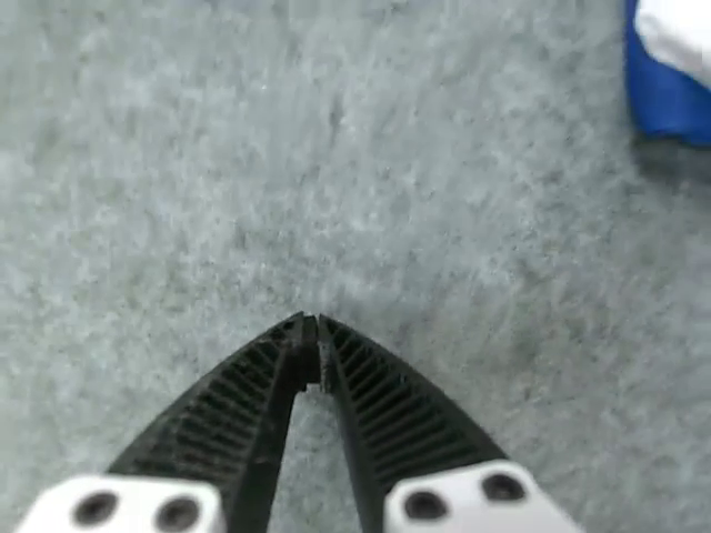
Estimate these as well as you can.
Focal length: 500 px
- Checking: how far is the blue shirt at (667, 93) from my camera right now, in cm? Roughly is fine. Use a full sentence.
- Measured from the camera, the blue shirt at (667, 93) is 13 centimetres away.
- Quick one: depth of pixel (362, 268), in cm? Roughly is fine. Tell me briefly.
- Measured from the camera, pixel (362, 268) is 14 centimetres away.
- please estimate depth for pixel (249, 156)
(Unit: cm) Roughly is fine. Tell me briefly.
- The photo places pixel (249, 156) at a depth of 14 centimetres.
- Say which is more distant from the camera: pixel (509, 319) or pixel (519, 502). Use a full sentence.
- Of pixel (509, 319) and pixel (519, 502), the one sitting further away is pixel (509, 319).
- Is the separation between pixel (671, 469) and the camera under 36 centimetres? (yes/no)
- Yes.
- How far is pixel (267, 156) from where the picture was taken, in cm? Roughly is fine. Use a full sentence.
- Relative to the camera, pixel (267, 156) sits at a depth of 14 centimetres.
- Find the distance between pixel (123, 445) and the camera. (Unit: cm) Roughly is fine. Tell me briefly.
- The distance from the camera to pixel (123, 445) is 13 centimetres.
